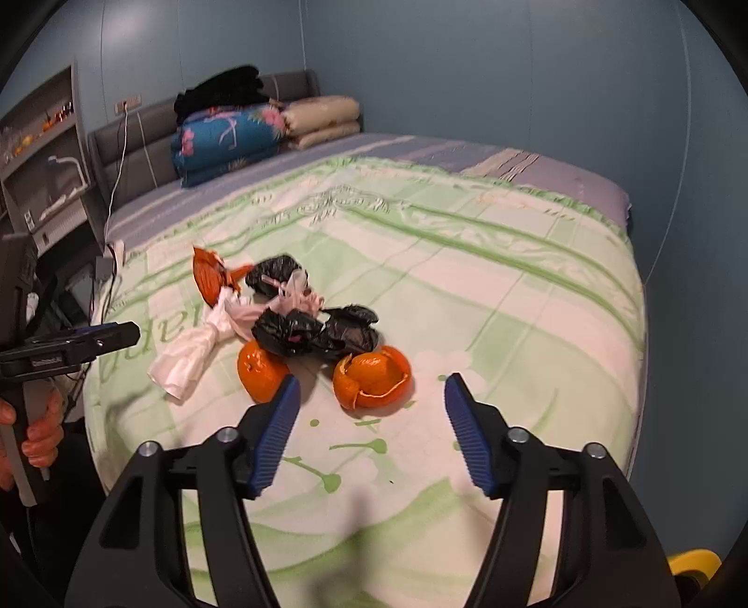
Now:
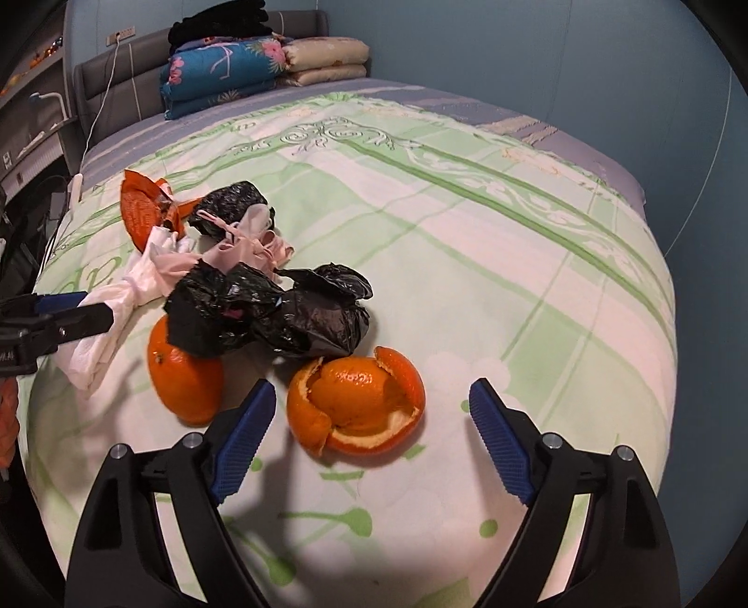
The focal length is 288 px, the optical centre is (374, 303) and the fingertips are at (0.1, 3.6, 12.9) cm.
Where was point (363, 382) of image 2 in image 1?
[375, 363]
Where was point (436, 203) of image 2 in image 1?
[422, 254]
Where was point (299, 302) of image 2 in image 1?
[336, 326]
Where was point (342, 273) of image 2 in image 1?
[359, 309]
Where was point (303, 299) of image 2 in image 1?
[338, 324]
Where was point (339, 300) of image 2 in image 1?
[359, 323]
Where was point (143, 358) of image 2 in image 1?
[228, 375]
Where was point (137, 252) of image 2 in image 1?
[207, 306]
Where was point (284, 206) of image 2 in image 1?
[311, 268]
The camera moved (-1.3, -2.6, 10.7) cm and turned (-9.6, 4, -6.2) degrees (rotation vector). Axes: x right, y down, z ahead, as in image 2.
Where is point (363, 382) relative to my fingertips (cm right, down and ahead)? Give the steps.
In image 1: (375, 363)
Lens distortion: small
With the camera's turn undone = (375, 363) rotated by (9.6, -4, 6.2) degrees = (351, 313)
Parallax in y = 313 - 382 = -69 px
Pixels from centre = 313 - 303 = 10 px
Depth = (focal length × move down - pixels from centre × move ahead) / parallax = (288 × (-2.6) - 10 × 10.7) / (-69) = (-748.8 - 107) / (-69) = -855.8 / (-69) = 12.4 cm
Right of the camera = (x - centre x) × depth / focal length = (363 - 374) × 12.4 / 288 = -0.5 cm
Down from the camera = (y - centre y) × depth / focal length = (382 - 303) × 12.4 / 288 = 3.4 cm
From the fingertips = (right, down, depth) - fingertips = (-0.5, 3.4, 12.4) - (0.1, 3.6, 12.9) = (-0.6, -0.2, -0.5) cm
Between the fingers? yes
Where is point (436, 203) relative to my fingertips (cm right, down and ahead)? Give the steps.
In image 1: (422, 254)
Lens distortion: too large to triangulate
Depth ≈ 28.2 cm
Right of the camera ≈ 6.5 cm
Down from the camera ≈ -10.4 cm
From the fingertips = (right, down, depth) - fingertips = (6.5, -10.4, 28.2) - (0.1, 3.6, 12.9) = (6.4, -14.0, 15.3) cm
Between the fingers? no
